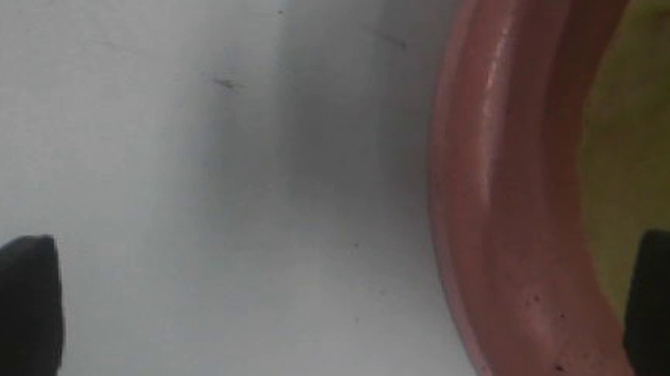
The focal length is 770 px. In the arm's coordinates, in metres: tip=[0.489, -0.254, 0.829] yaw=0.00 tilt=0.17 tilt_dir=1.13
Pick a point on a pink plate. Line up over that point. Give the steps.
Pink plate: pixel (539, 329)
Going straight down, the gripper lands at: (318, 151)
Gap right in the picture ~ 0.054 m
Gap up in the picture ~ -0.042 m
Picture right, in the arm's axes = (cos(yaw), sin(yaw)) = (cos(0.00), sin(0.00)) = (1.000, 0.000)
Picture up, in the arm's axes = (-sin(yaw), cos(yaw)) = (0.000, 1.000)
Move = gap right * picture right + gap up * picture up = 0.054 * (1.000, 0.000) + (-0.042) * (0.000, 1.000) = (0.054, -0.042) m
Target = tip + move = (0.489, -0.254) + (0.054, -0.042) = (0.543, -0.296) m
Distance to move = sqrt(0.054**2 + (-0.042)**2) = 0.068 m
Lined up to begin with (within 0.02 m)? 0.068 >= 0.02, so no
